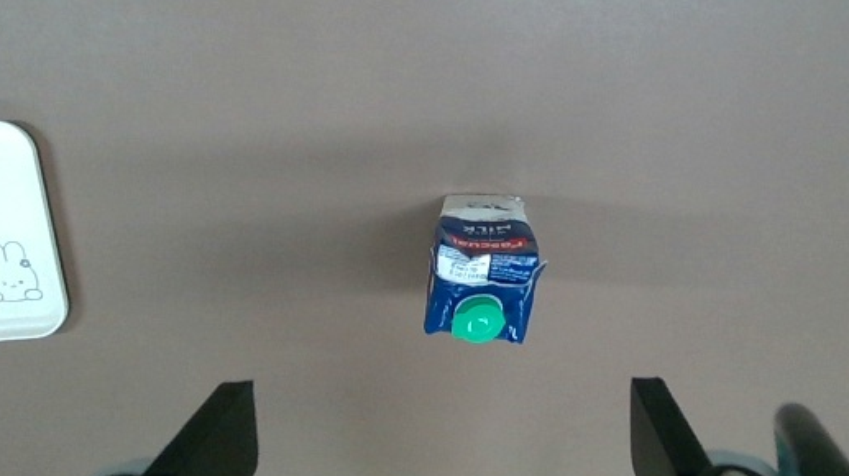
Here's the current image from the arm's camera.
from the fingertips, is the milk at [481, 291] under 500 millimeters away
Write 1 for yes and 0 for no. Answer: 1
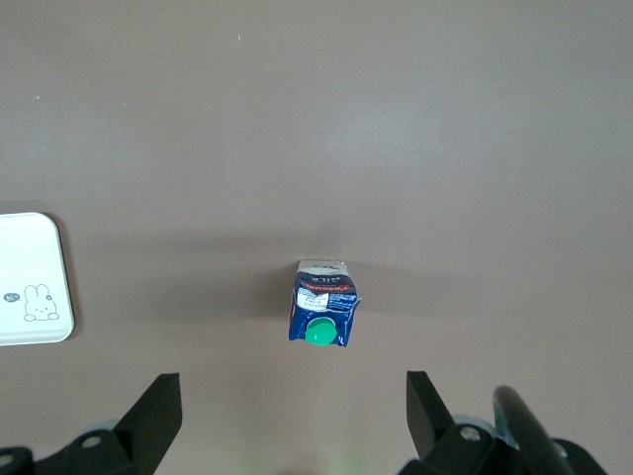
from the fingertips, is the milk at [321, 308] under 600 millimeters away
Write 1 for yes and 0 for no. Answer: 1
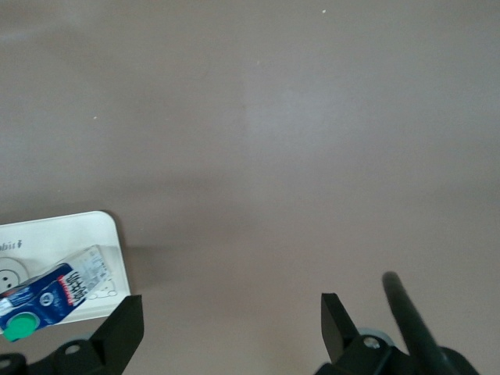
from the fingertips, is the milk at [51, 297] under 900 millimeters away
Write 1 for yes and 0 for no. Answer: 1
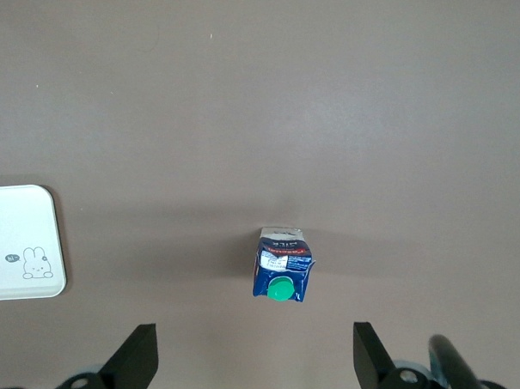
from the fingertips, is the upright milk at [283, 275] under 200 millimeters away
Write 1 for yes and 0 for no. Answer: 0
